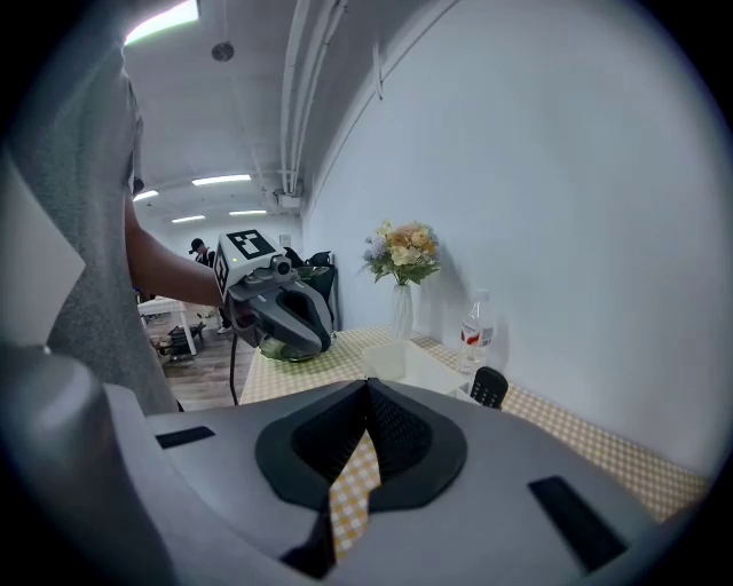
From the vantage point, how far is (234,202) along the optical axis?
12.600ft

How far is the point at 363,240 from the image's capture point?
1.123 m

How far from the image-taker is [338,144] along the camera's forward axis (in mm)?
1428

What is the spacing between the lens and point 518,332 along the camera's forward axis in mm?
328

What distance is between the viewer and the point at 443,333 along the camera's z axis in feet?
1.831

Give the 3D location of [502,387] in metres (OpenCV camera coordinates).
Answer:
(0.160, 0.110, 0.162)

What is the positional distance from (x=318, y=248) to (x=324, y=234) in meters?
0.559

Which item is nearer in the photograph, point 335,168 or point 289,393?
point 289,393

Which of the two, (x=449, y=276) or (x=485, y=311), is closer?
(x=485, y=311)

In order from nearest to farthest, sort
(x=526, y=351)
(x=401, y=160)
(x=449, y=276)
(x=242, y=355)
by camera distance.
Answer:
(x=526, y=351) < (x=449, y=276) < (x=401, y=160) < (x=242, y=355)

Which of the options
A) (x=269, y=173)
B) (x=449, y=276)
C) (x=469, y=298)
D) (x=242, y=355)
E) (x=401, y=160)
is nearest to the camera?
(x=469, y=298)

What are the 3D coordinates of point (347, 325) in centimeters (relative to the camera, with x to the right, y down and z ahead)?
(-19.8, 30.1, 169.4)

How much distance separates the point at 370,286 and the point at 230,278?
37.78 inches

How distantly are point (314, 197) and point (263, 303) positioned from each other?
3.382 metres

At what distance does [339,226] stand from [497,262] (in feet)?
4.860

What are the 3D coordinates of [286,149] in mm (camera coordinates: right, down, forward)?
(-1216, -2203, 2019)

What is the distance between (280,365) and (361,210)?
1044mm

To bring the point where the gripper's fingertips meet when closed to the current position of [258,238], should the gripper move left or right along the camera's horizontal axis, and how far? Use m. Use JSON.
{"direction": "left", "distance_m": 0.145}

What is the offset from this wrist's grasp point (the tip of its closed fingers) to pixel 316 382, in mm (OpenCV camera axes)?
(-118, 162, 285)

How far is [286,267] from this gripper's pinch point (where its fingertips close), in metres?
0.182

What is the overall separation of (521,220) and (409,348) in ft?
1.279

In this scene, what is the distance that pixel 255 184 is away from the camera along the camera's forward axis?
3373mm

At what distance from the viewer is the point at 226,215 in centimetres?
403.3

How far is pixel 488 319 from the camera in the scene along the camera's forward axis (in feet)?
1.058

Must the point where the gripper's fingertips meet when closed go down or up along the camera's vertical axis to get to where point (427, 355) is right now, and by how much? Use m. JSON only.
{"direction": "down", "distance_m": 0.067}

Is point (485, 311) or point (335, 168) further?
point (335, 168)

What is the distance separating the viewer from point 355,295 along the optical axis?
139.3cm
